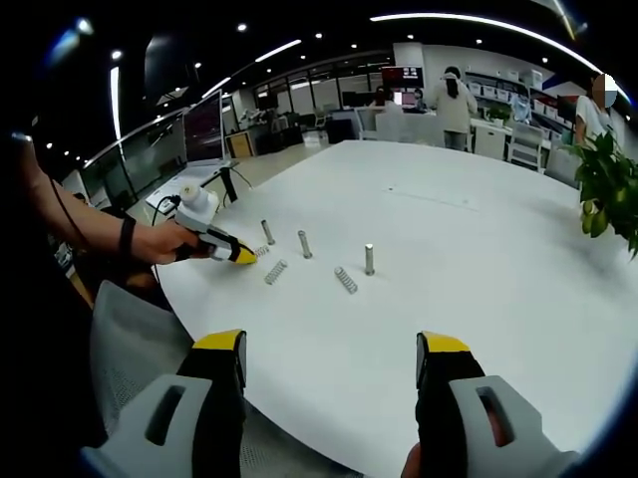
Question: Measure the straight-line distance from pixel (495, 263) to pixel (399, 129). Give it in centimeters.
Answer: About 115.2cm.

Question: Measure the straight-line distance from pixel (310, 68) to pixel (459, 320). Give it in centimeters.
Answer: About 678.4cm.

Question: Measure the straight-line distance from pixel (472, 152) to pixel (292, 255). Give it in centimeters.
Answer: About 284.7cm.

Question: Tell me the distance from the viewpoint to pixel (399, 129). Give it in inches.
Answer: Depth: 45.4in.

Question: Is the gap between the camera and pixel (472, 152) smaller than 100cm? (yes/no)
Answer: no

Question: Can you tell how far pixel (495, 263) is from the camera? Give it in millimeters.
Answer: Looks like 300mm.

